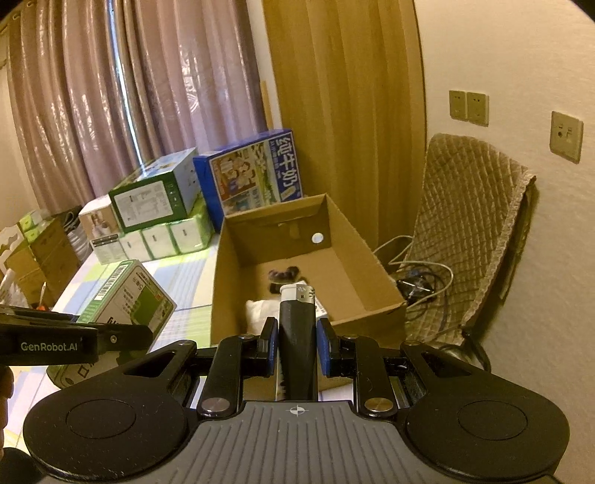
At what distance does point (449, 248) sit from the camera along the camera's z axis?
0.771 metres

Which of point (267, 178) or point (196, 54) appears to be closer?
point (267, 178)

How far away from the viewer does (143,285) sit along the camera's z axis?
19.3 centimetres

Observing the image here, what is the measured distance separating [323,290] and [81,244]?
1.708m

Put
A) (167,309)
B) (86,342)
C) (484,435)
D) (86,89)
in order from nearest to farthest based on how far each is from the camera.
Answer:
(484,435)
(86,342)
(167,309)
(86,89)

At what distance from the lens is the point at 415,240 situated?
96.4 centimetres

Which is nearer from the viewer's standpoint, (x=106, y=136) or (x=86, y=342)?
(x=86, y=342)

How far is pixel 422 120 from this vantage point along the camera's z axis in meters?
0.832

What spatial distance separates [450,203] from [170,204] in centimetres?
78.3

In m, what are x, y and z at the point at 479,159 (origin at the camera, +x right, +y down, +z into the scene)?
(0.474, -0.254, 0.579)

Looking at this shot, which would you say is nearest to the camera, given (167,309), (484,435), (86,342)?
(484,435)

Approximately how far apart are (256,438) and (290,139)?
0.811 m

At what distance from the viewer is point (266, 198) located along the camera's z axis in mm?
774

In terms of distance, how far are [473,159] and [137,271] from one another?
2.535 feet

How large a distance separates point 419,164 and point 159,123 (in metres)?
1.438

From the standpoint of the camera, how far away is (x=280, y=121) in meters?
0.791

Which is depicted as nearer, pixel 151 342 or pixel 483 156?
pixel 151 342

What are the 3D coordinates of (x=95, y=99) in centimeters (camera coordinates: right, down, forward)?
(-125.2, -98.4, 118.3)

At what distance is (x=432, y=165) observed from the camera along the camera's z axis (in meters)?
0.785

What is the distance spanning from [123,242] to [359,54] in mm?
903

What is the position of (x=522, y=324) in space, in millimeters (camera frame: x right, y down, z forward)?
(626, 185, 567)

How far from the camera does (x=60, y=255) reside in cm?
116.9

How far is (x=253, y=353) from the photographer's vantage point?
0.096m
